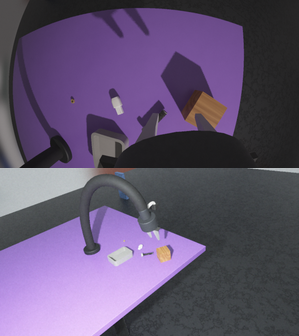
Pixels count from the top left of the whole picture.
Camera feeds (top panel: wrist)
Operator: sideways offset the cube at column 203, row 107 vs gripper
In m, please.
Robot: 0.043 metres right
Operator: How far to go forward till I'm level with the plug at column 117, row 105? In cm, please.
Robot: 7.1 centimetres
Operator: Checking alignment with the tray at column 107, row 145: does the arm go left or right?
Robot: left
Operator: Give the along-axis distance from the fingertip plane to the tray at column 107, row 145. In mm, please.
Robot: 55 millimetres
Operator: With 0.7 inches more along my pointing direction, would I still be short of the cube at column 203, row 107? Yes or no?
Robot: yes
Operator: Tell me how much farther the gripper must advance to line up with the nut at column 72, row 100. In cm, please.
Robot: 8.3 centimetres
